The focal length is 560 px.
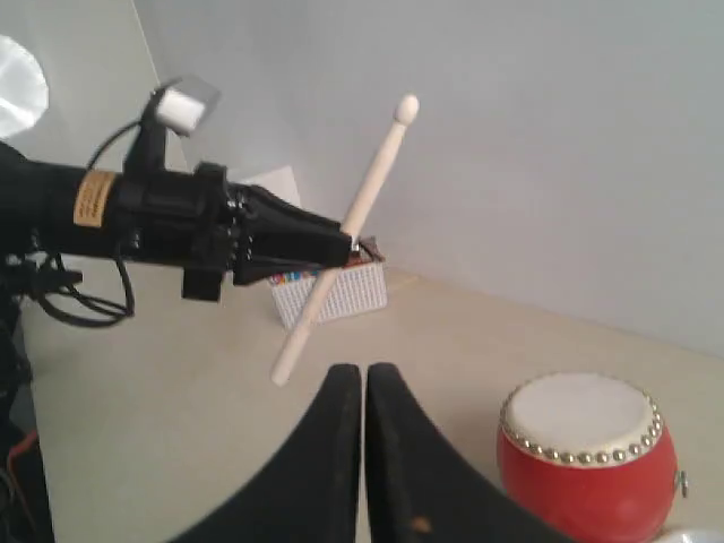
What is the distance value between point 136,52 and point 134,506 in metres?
1.938

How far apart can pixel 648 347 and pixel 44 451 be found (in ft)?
2.768

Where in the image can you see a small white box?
[330,289]

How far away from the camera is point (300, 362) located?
0.910 metres

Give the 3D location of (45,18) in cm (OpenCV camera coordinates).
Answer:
(-112.1, -82.6, 200.9)

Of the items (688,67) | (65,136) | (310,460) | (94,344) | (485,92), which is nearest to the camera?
(310,460)

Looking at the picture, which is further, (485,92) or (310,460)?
(485,92)

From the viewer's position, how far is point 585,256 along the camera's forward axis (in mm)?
783

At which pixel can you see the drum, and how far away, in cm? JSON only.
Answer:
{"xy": [588, 456], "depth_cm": 41.9}

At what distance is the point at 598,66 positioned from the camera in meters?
0.669

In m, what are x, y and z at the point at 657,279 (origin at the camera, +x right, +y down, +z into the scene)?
(0.370, 0.038, 0.699)

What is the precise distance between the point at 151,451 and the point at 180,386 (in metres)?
0.177

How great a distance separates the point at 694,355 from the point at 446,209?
45.6 cm

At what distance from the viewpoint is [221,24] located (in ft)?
5.151

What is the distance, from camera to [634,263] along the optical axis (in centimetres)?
72.0

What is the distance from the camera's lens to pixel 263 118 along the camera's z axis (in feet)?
5.115

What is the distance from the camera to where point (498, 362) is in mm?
770

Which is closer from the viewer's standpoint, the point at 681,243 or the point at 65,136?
the point at 681,243

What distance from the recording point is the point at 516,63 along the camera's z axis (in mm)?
768
